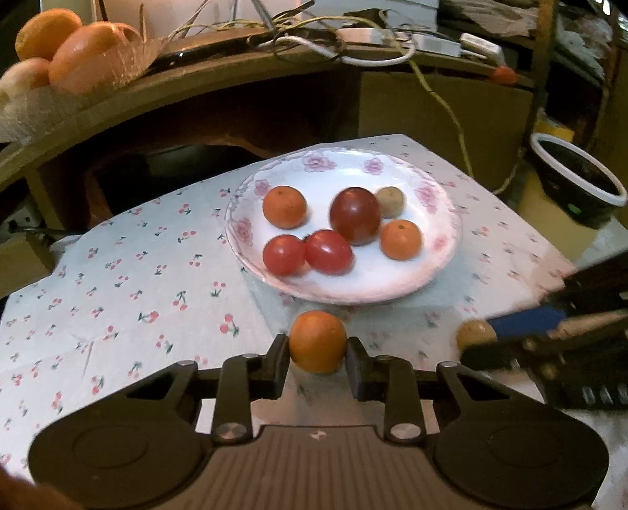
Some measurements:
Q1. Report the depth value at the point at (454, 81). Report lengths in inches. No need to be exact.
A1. 14 inches

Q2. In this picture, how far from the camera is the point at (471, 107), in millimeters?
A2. 403 millimeters

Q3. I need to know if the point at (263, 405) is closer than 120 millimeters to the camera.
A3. no

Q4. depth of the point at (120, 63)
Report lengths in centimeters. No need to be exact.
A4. 18 centimeters

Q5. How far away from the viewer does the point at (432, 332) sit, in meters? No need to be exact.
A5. 0.18 meters

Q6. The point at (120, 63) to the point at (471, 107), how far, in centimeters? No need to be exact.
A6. 49 centimeters

